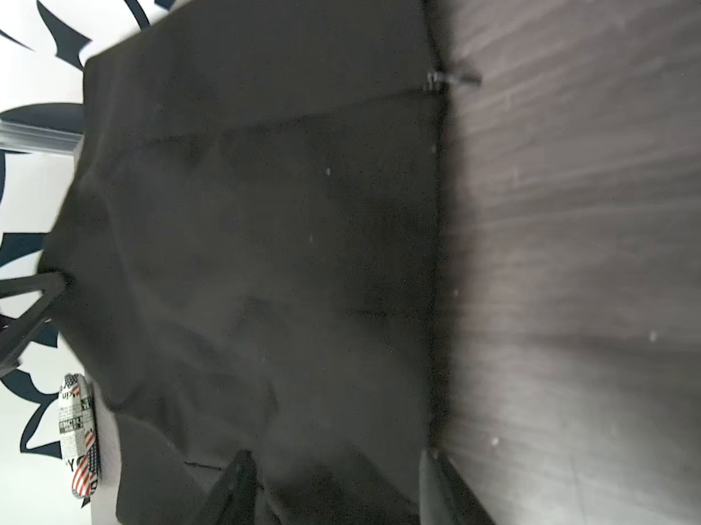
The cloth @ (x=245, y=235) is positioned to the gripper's left.
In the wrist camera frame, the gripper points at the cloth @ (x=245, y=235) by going up.
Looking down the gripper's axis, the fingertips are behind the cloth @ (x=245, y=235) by 100 mm.
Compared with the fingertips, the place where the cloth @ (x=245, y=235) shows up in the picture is higher.
